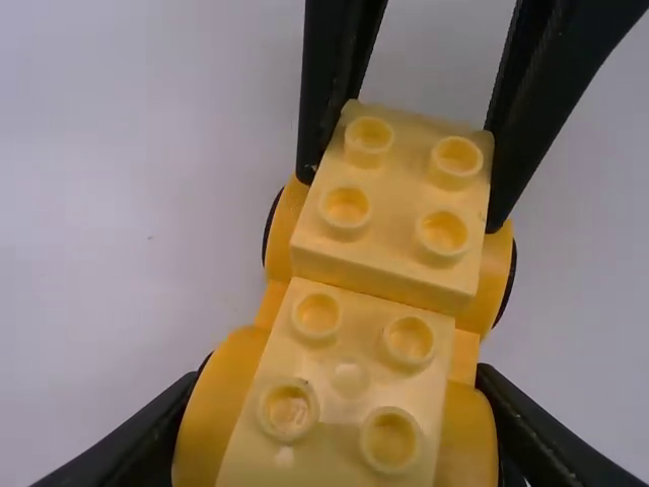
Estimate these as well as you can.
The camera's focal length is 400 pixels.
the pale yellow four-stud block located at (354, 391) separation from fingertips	1.4 inches
